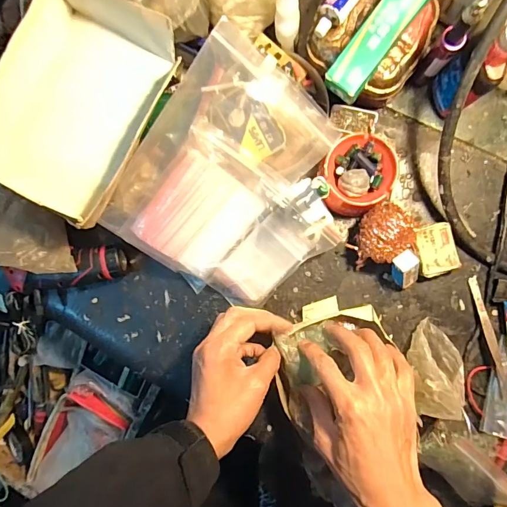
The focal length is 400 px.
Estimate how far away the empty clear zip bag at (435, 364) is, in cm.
43.9
